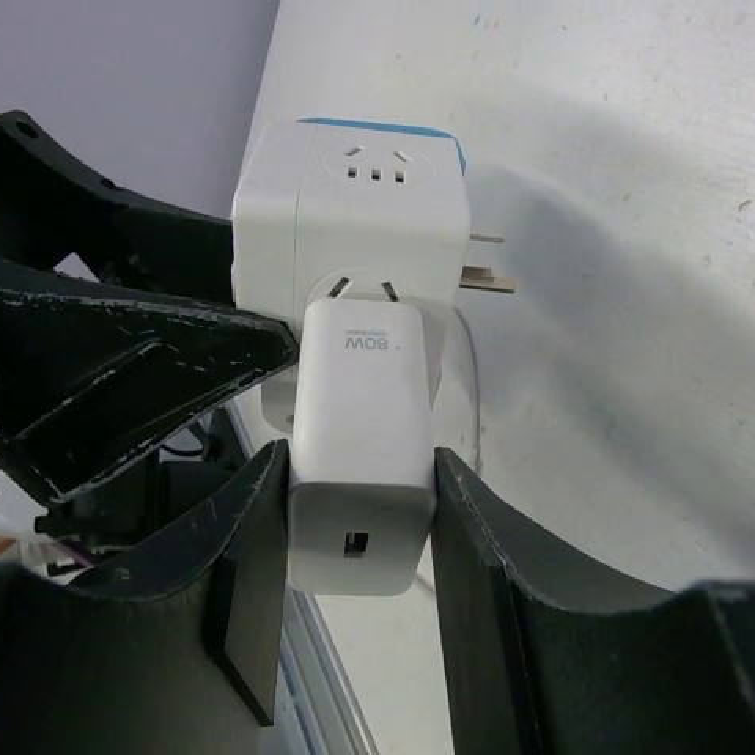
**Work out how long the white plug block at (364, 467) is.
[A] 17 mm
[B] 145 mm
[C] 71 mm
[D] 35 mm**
[C] 71 mm

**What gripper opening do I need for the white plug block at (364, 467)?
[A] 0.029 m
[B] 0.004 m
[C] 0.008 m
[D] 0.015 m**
[A] 0.029 m

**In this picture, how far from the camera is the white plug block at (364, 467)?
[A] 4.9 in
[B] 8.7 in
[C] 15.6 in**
[A] 4.9 in

